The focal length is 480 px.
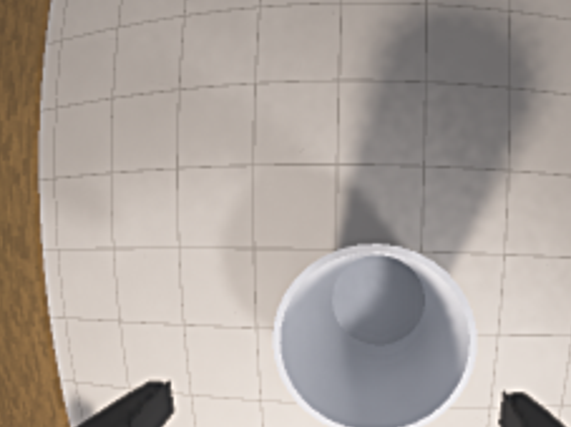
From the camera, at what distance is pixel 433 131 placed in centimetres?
25.5

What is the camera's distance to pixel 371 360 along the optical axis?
0.809 ft

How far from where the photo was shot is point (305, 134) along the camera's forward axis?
0.271 meters

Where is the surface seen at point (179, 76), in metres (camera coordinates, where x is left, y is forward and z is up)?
(0.067, 0.285, 0.085)

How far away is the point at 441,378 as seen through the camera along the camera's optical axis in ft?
0.640

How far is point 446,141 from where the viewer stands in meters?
0.254

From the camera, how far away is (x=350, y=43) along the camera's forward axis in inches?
10.34

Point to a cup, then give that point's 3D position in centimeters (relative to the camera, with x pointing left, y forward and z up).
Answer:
[376, 340], at (-5.2, 26.4, -7.3)

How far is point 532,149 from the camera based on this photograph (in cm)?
24.3

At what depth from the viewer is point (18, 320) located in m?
1.389
